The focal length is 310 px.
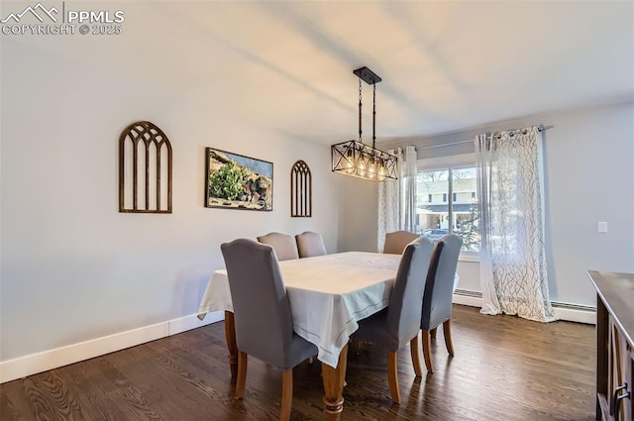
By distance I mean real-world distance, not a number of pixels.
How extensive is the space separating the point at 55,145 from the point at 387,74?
266 centimetres

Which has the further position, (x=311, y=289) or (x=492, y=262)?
(x=492, y=262)

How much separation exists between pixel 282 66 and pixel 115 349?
8.95ft

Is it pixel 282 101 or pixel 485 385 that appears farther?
pixel 282 101

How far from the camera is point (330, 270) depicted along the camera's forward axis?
2336 mm

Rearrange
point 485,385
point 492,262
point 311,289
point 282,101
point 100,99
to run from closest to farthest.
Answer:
point 311,289
point 485,385
point 100,99
point 282,101
point 492,262

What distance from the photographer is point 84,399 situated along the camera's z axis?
1899 mm

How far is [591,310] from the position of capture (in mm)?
3279

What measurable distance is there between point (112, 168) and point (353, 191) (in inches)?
140

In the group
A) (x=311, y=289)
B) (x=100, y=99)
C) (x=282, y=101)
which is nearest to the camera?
(x=311, y=289)

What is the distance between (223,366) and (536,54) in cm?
330

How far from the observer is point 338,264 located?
2643 mm

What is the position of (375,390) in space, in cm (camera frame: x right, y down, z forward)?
(39, 118, 200)

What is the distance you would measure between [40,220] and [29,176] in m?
0.32

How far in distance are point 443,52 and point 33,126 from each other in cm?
303

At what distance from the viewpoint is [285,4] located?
175 cm

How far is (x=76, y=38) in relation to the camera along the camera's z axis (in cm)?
212

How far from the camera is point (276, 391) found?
199cm

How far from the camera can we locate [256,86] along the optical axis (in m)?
2.82

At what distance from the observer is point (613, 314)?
1.05 meters

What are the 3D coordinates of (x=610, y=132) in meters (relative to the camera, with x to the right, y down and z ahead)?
(3.12, -0.83, 3.26)

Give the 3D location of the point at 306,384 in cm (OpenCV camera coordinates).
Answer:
(-7, 119, 209)

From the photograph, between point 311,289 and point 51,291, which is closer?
point 311,289
